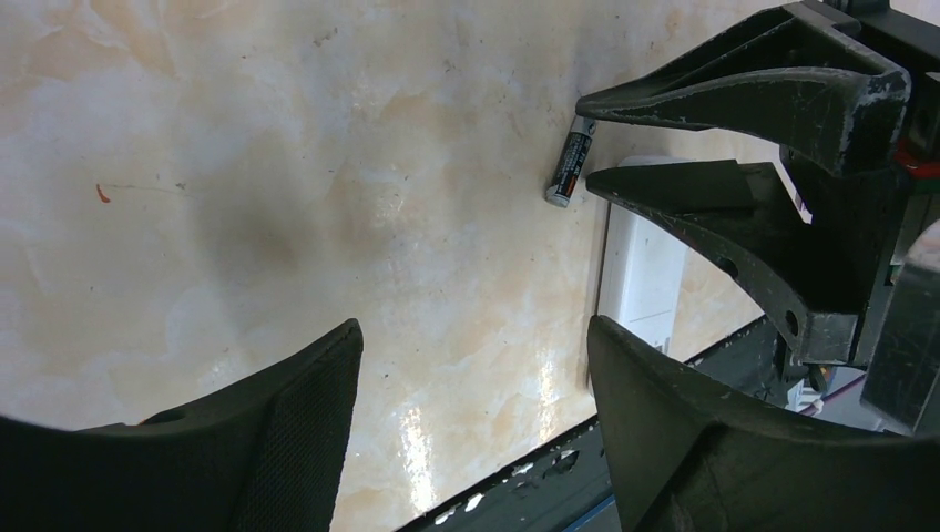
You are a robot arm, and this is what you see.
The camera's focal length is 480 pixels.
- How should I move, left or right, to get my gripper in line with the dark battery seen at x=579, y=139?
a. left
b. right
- b
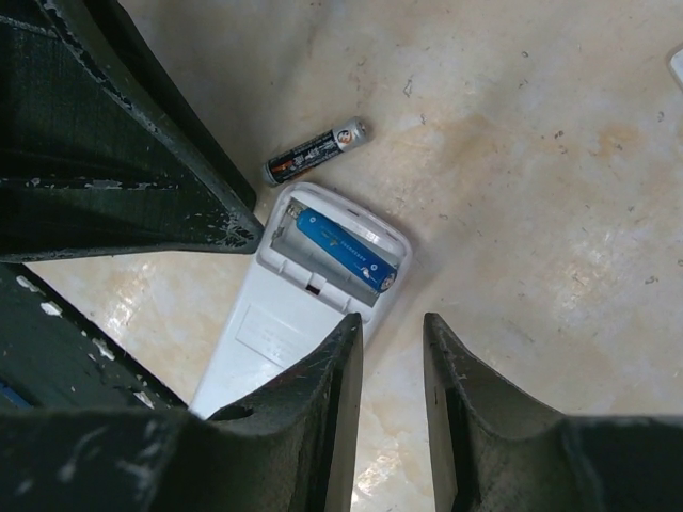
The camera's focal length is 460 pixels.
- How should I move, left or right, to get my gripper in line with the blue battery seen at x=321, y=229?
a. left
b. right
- a
